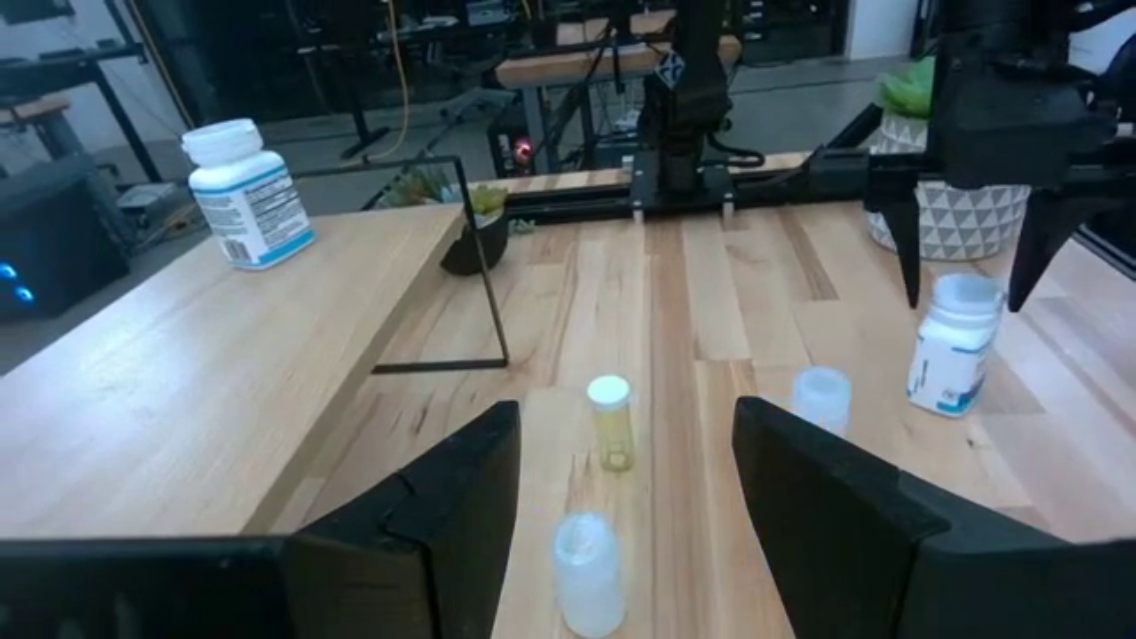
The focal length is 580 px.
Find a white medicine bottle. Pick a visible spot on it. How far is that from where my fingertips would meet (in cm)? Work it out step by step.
Where the fingertips would meet: at (626, 427), depth ≈ 11.0 cm
White medicine bottle: at (242, 187), depth ≈ 33.6 cm
Ahead = object depth − fingertip depth = 33.6 − 11.0 = 22.6 cm
Right of the fingertips ≈ -20.5 cm
Down from the fingertips ≈ -10.1 cm
Straight-line distance = √(ahead² + right² + down²) = √(22.6² + (-20.5)² + (-10.1)²) = 32.1 cm
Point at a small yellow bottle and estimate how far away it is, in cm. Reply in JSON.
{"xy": [609, 389], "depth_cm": 35.3}
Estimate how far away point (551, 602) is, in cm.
30.7
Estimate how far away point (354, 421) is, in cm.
45.8
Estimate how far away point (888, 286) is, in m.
0.519
